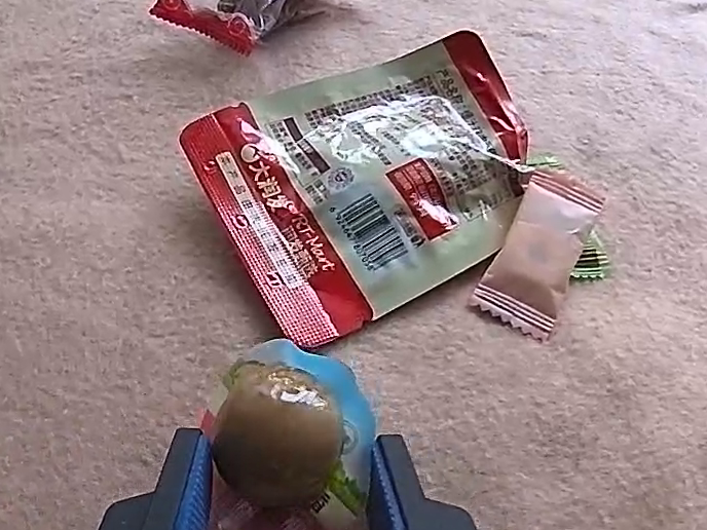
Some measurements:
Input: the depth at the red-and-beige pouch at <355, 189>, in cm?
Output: Roughly 16.2 cm
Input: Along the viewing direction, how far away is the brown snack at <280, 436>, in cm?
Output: Roughly 11.1 cm
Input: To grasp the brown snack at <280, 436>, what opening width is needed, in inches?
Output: Roughly 0.9 in
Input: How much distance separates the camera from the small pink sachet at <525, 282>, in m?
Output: Roughly 0.152 m
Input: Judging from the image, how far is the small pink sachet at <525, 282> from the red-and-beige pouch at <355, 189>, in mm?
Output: Roughly 50 mm
